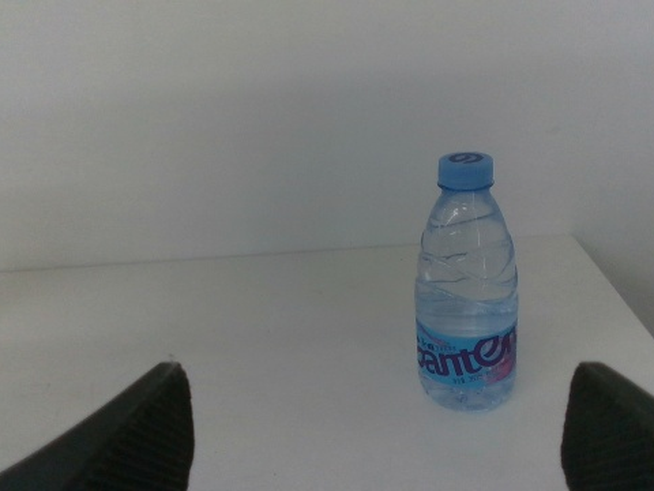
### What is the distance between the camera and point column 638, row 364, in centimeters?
44 cm

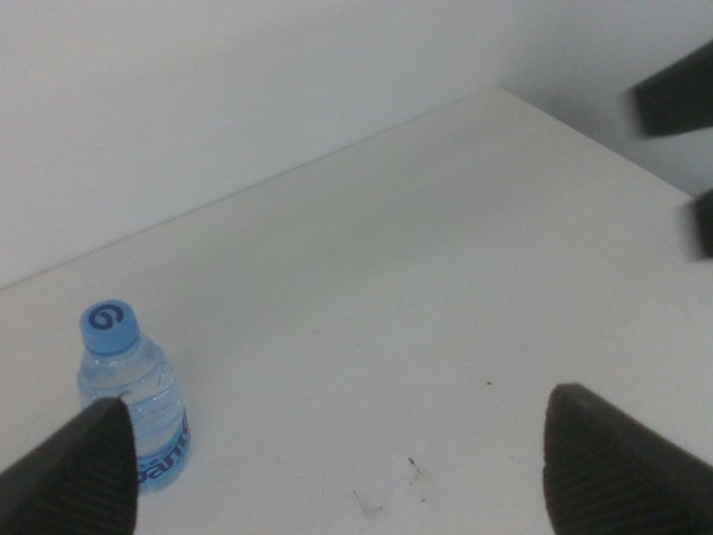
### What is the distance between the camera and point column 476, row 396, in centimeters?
56 cm

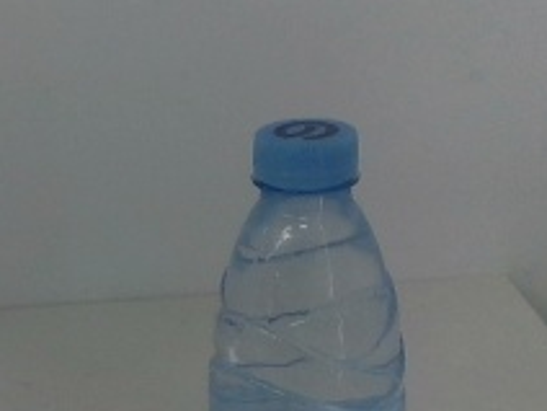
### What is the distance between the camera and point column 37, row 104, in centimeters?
61 cm

